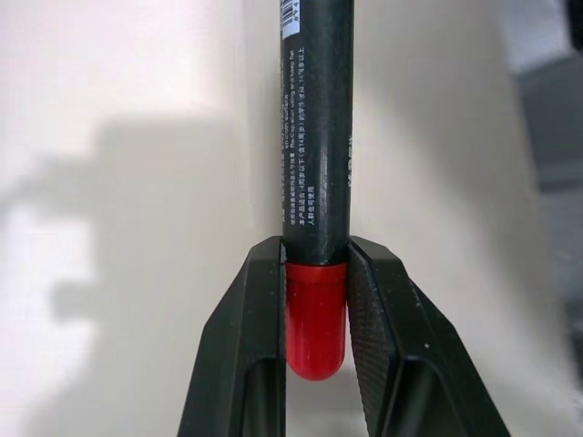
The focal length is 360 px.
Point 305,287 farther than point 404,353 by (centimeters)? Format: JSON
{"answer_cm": 3.0}
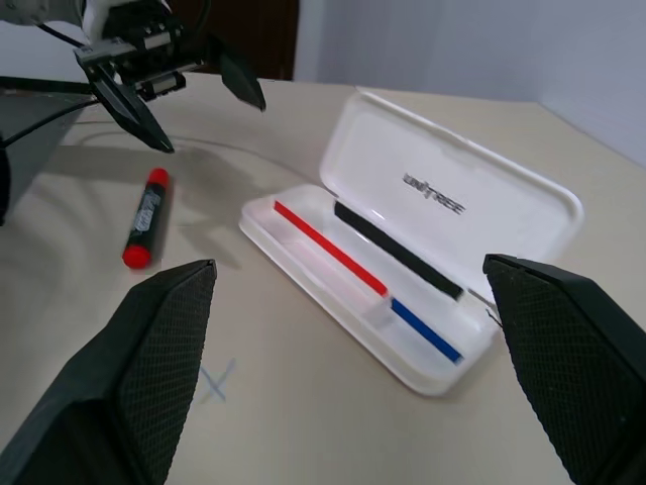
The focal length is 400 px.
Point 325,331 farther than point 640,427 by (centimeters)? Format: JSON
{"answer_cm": 19.4}
